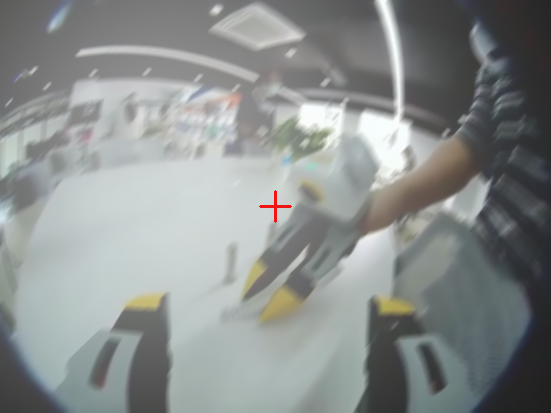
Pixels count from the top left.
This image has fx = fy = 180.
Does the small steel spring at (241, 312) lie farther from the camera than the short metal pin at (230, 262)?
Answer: nope
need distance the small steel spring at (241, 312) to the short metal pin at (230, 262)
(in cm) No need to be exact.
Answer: 6cm
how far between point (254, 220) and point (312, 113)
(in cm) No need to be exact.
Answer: 575cm
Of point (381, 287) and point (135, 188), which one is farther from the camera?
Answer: point (135, 188)
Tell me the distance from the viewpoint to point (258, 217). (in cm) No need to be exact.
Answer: 44cm
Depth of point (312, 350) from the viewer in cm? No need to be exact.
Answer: 15cm
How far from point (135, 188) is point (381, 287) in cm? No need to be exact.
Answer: 71cm
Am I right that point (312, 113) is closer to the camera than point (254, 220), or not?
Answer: nope
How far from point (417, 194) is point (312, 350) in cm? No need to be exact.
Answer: 23cm
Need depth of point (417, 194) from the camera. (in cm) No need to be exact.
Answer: 18cm
